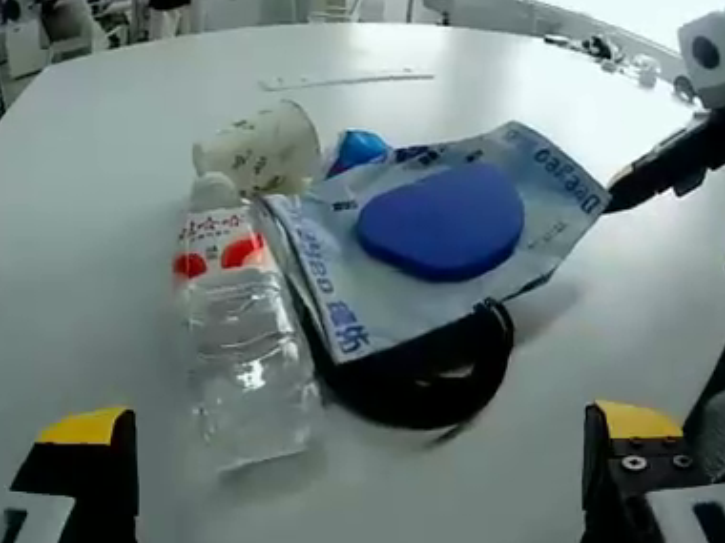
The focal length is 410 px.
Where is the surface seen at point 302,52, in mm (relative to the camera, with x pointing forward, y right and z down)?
(691, -117, -421)

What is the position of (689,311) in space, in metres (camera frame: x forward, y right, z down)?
(0.241, 0.258, 0.039)

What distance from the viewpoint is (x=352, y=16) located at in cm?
256.9

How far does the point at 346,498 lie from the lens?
150 millimetres

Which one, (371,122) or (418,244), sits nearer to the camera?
(418,244)

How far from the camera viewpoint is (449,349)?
199 millimetres

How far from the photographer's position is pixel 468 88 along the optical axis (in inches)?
23.09

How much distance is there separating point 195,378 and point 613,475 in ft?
0.481

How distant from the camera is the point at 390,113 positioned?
0.464 metres

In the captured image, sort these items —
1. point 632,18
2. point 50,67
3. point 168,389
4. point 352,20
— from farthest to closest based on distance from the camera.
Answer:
1. point 352,20
2. point 632,18
3. point 50,67
4. point 168,389

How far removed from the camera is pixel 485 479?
15.8 centimetres

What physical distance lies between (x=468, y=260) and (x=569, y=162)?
0.117m

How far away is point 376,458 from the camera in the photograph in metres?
0.164

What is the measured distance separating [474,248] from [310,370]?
0.114 m

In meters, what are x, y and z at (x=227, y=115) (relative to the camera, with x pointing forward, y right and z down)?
(0.427, -0.158, -0.180)

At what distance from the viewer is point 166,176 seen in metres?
0.320

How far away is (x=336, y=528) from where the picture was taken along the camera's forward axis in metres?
0.139

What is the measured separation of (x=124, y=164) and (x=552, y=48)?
4.755 feet

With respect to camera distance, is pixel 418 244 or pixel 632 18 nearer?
pixel 418 244

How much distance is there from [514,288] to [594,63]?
140.1cm

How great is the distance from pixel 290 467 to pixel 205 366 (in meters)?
0.057

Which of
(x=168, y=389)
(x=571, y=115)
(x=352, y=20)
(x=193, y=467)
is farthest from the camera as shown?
(x=352, y=20)

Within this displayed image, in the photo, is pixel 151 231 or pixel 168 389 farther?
pixel 151 231
